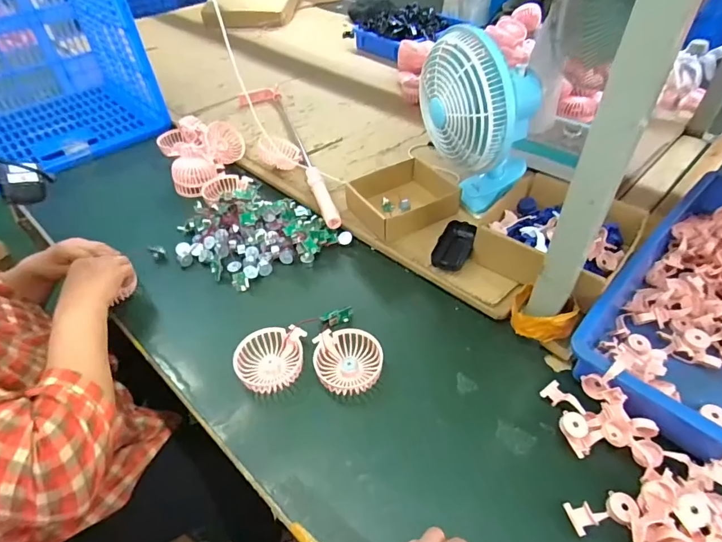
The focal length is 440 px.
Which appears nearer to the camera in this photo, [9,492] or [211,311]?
[9,492]

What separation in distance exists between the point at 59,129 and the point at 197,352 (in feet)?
2.59

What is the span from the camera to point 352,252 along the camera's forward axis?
76.0cm

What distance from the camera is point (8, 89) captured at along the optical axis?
1.13 meters

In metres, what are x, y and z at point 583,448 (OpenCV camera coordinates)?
(0.249, 0.199, 0.487)

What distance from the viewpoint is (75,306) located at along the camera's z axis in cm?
57.0

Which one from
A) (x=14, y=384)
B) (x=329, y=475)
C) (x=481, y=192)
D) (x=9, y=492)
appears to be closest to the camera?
(x=9, y=492)

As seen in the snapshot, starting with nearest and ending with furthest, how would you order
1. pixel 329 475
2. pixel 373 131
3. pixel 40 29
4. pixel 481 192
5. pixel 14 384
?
pixel 14 384 < pixel 329 475 < pixel 481 192 < pixel 373 131 < pixel 40 29

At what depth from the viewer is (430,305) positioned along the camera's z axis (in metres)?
0.68

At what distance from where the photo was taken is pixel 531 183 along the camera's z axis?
30.27 inches

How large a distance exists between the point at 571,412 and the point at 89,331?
59.7 centimetres

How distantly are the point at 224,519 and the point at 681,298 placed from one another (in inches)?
40.69

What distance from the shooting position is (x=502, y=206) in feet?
2.37

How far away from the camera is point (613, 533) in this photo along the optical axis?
0.44 meters

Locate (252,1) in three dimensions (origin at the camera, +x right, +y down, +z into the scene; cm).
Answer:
(-38.0, -94.2, 151.4)

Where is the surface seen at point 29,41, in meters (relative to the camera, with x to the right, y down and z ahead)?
(-0.849, -0.589, 1.116)

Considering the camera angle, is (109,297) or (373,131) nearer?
(109,297)

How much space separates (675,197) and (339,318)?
0.65 m

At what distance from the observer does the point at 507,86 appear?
1.871 ft

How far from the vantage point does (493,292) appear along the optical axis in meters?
0.64

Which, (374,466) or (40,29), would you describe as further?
(40,29)

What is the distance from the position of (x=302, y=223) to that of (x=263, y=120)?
16.37 inches

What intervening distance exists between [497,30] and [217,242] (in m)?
0.92
